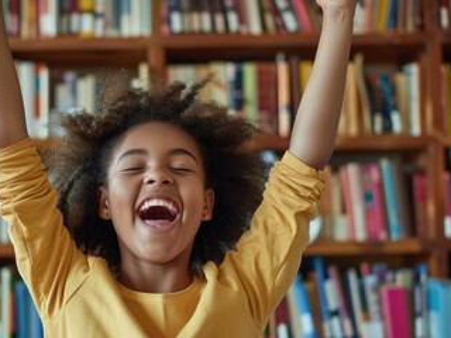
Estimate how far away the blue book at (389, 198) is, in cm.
212.3
